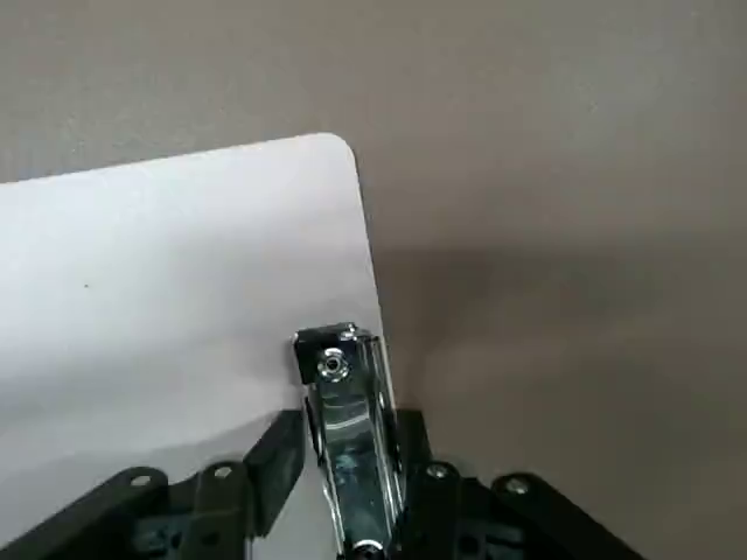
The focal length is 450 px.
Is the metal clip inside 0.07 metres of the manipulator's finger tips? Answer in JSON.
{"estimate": true}

